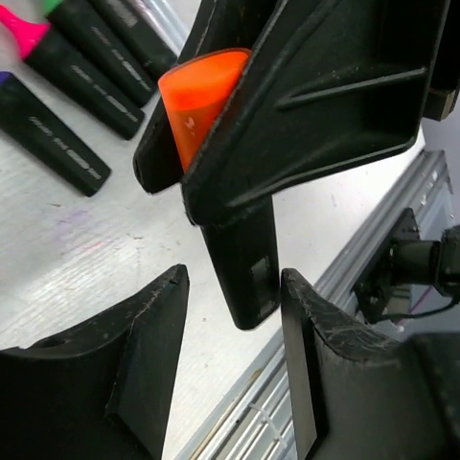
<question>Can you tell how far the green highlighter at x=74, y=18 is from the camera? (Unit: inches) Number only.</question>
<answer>8.5</answer>
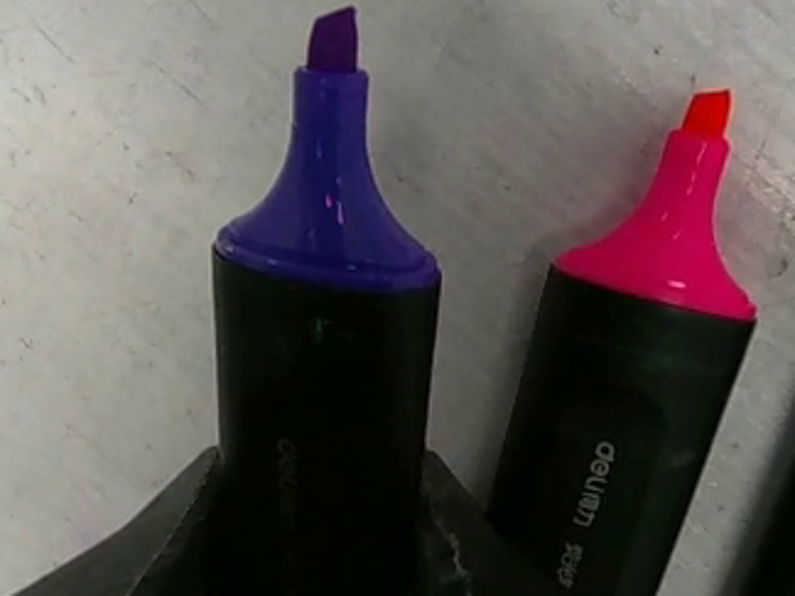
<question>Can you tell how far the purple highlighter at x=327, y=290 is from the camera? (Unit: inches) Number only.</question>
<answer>4.1</answer>
